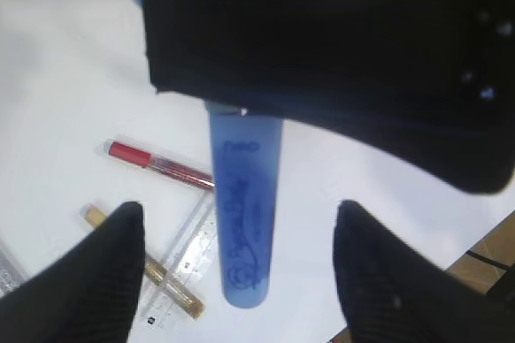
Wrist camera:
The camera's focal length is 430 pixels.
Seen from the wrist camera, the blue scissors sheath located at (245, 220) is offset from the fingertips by 0.001 meters to the right.
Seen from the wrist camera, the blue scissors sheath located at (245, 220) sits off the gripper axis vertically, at 0.009 meters up.
